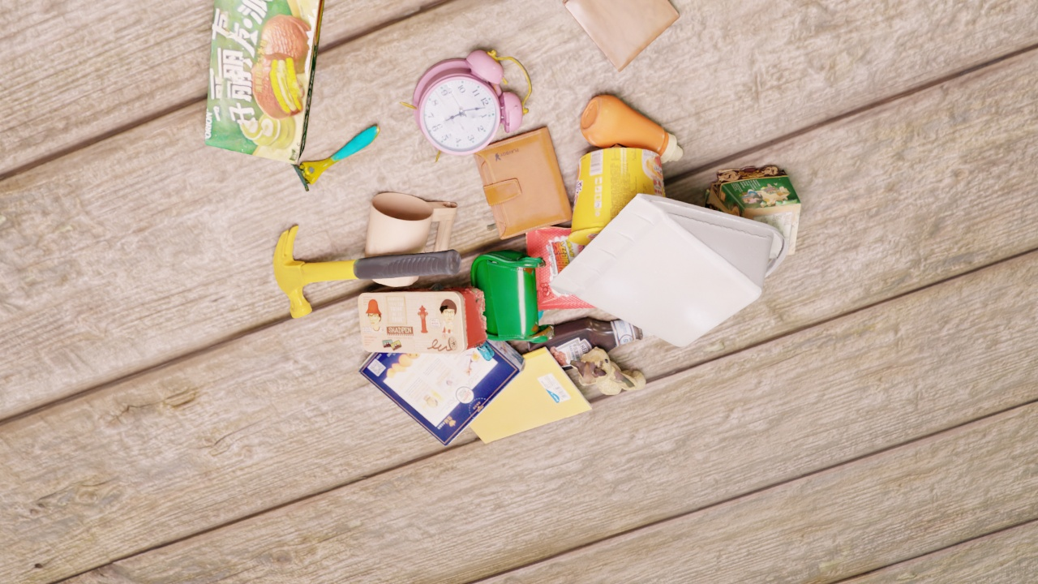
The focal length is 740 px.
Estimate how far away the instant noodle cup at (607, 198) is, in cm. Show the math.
Edges: (586, 153), (585, 245)
Real size ≈ 12.1 cm
Size in pixels = √((586 − 585)² + (245 − 153)²) = 92 px
Distance from the camera = focal length × real size / size in pixels = 740 × 12.1 / 92 = 97.3 cm
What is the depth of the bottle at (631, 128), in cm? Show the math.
Edges: (589, 101), (679, 160)
Real size ≈ 14.3 cm
Size in pixels = √((679 − 589)² + (160 − 101)²) = 108 px
Distance from the camera = focal length × real size / size in pixels = 740 × 14.3 / 108 = 98.0 cm
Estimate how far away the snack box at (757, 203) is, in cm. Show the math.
Edges: (706, 192), (796, 246)
Real size ≈ 14.6 cm
Size in pixels = √((796 − 706)² + (246 − 192)²) = 105 px
Distance from the camera = focal length × real size / size in pixels = 740 × 14.6 / 105 = 102.9 cm
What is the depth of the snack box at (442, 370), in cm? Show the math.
Edges: (360, 367), (523, 367)
Real size ≈ 24.4 cm
Size in pixels = 523 − 360 = 163 px
Distance from the camera = focal length × real size / size in pixels = 740 × 24.4 / 163 = 110.8 cm
